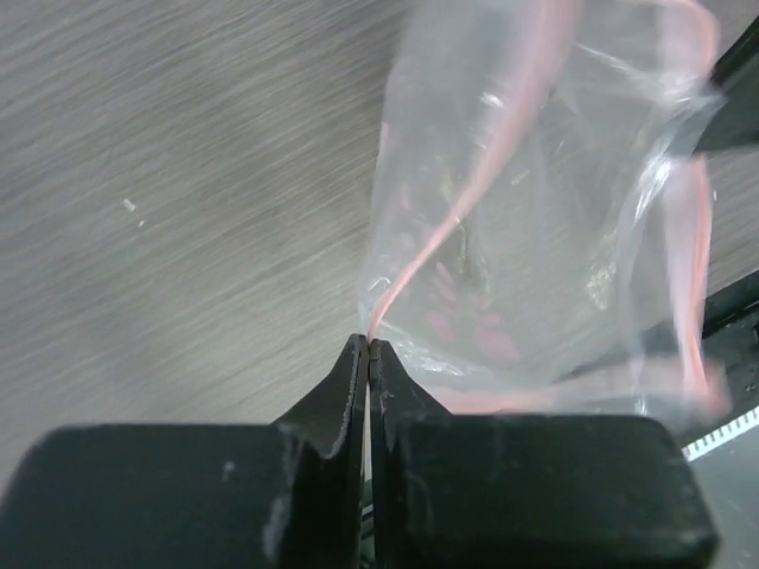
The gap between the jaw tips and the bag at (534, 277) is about 35.4 centimeters.
